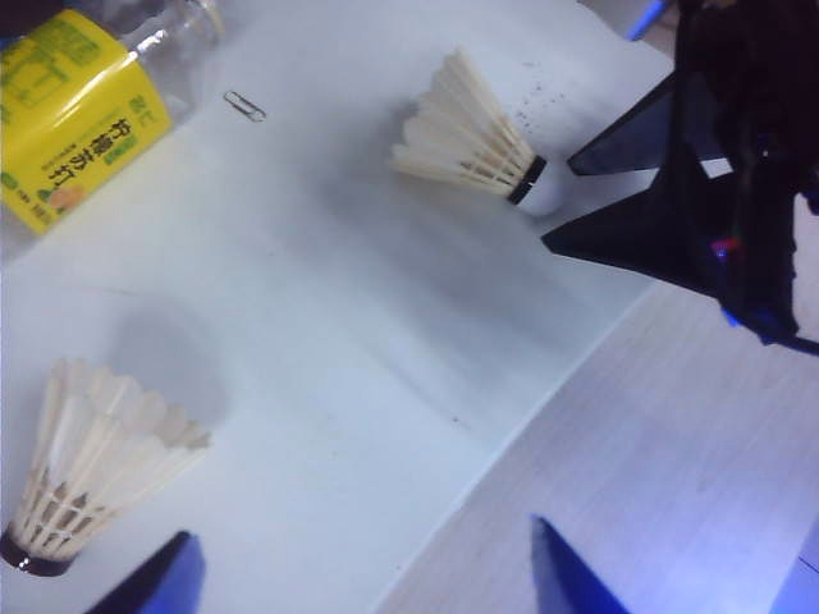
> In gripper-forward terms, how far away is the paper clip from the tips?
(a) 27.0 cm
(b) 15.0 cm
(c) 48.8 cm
a
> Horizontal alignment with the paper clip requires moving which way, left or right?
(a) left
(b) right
a
